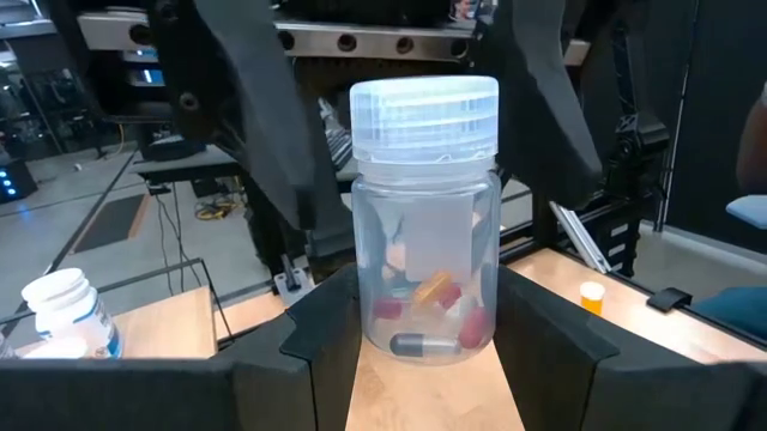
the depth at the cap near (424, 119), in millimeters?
74 mm.
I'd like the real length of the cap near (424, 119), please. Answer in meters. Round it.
0.03 m.
